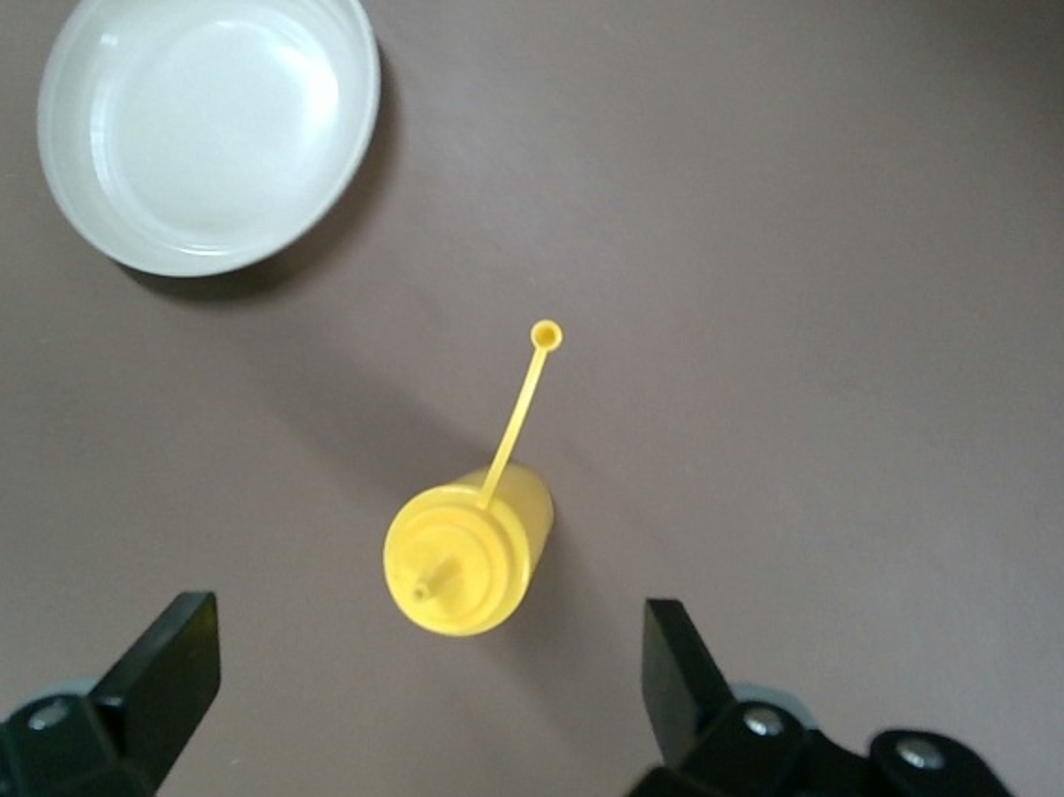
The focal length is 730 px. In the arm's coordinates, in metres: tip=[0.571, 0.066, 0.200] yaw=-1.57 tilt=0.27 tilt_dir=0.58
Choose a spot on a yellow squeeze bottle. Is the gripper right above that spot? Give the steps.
Yellow squeeze bottle: pixel (466, 552)
Going straight down, the gripper lands at: (474, 570)
Offset right in the image ≈ -0.003 m
Offset up in the image ≈ 0.005 m
Image right, in the arm's axes = (cos(yaw), sin(yaw)) = (cos(-1.57), sin(-1.57)) = (0.001, -1.000)
Image up, in the arm's axes = (-sin(yaw), cos(yaw)) = (1.000, 0.001)
Move = offset right · image right + offset up · image up = -0.003 · (0.001, -1.000) + 0.005 · (1.000, 0.001) = (0.005, 0.003) m
Goal = tip + move = (0.571, 0.066) + (0.005, 0.003) = (0.576, 0.069) m
Length of the move = √(0.005² + 0.003²) = 0.006 m
Lined up (within 0.02 m)? 0.006 < 0.02, so yes
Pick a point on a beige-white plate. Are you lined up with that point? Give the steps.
Beige-white plate: pixel (207, 102)
Going straight down, the gripper lands at: (474, 570)
Offset right in the image ≈ -0.179 m
Offset up in the image ≈ 0.233 m
Image right, in the arm's axes = (cos(yaw), sin(yaw)) = (cos(-1.57), sin(-1.57)) = (0.001, -1.000)
Image up, in the arm's axes = (-sin(yaw), cos(yaw)) = (1.000, 0.001)
Move = offset right · image right + offset up · image up = -0.179 · (0.001, -1.000) + 0.233 · (1.000, 0.001) = (0.233, 0.179) m
Goal = tip + move = (0.571, 0.066) + (0.233, 0.179) = (0.804, 0.245) m
Length of the move = √(0.233² + 0.179²) = 0.294 m
Lined up (within 0.02 m)? 0.294 ≥ 0.02, so no
